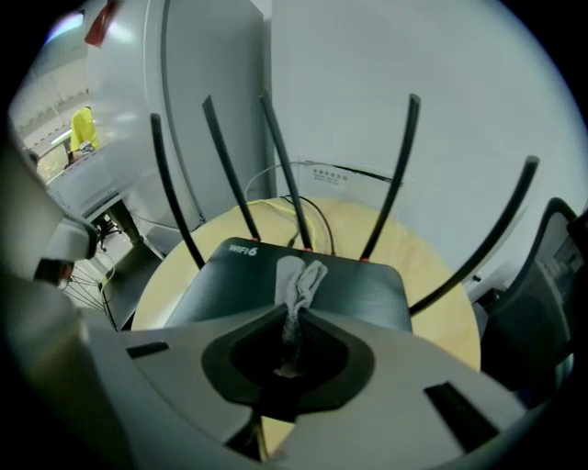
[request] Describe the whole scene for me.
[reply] A gripper holds a piece of grey cloth in front of a dark router with several upright antennas, which sits on a round table. Cables lie behind the router near a pale wall. A dark chair is on the right, and something bright yellow can be seen in the background on the left.
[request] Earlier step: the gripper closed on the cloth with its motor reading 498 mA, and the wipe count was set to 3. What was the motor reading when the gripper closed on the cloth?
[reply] 498 mA
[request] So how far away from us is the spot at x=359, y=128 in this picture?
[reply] 0.288 m.
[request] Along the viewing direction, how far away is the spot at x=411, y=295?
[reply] 0.170 m.
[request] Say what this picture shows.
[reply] A gripper is holding a grey cloth near a dark WiFi router on a round, light-coloured table.
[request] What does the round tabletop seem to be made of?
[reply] It seems to be made of light-coloured wood or a wood-look board.
